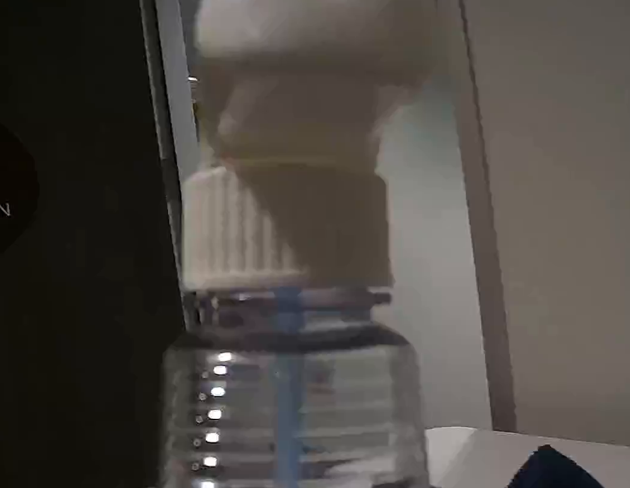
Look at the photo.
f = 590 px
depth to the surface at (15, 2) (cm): 126.3
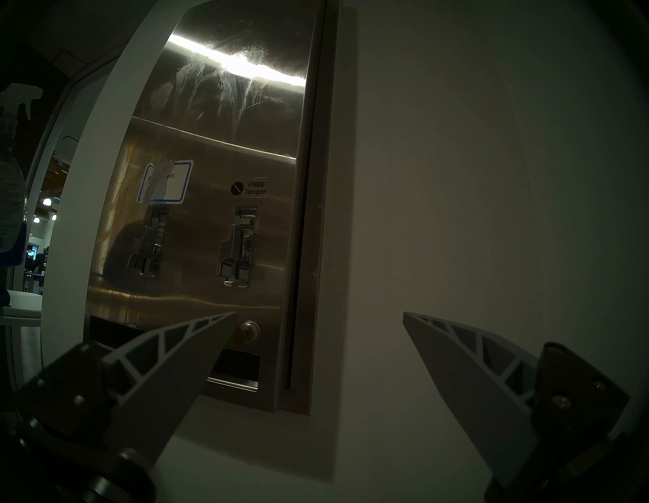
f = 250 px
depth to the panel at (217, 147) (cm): 29.0
